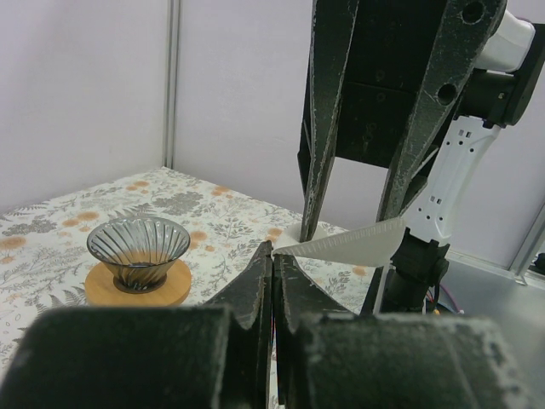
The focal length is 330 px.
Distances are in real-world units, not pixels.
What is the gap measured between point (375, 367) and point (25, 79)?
2.706ft

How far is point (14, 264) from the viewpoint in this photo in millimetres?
537

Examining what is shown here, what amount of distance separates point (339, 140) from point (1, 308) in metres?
0.52

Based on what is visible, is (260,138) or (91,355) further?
(260,138)

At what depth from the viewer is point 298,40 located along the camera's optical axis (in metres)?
0.83

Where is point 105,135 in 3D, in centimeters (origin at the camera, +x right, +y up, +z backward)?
(-43.9, 17.9, -84.3)

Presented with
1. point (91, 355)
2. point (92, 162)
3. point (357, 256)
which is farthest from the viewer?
point (92, 162)

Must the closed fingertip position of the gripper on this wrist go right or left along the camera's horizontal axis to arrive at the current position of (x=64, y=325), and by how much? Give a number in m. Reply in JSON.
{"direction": "left", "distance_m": 0.020}

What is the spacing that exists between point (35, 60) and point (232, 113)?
46.6cm

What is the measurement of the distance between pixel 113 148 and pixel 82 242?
0.35 metres

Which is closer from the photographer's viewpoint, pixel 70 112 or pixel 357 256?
pixel 357 256

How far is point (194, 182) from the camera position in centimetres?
97.5

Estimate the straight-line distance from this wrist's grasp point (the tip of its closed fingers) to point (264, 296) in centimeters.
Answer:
6.2

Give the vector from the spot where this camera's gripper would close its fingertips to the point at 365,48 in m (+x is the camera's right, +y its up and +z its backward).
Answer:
(0.045, 0.096, -0.013)

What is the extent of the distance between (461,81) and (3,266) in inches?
26.10

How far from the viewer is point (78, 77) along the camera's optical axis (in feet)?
2.40

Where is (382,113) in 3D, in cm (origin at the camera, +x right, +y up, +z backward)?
(5.8, 5.0, -18.2)

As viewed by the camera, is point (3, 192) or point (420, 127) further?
point (3, 192)

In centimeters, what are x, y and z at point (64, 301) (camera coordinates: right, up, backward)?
(-31.3, -14.1, -48.5)

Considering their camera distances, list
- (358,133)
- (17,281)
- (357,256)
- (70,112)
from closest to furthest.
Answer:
(357,256), (358,133), (17,281), (70,112)

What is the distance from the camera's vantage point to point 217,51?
920mm

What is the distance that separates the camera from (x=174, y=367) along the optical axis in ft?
0.10

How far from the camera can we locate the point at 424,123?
5.95 inches

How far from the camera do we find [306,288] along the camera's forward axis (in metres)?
0.09

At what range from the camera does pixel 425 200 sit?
0.52 m

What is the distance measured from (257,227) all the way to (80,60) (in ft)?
1.77

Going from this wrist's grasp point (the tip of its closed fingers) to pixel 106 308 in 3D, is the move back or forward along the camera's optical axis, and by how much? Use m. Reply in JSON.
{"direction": "back", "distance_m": 0.114}
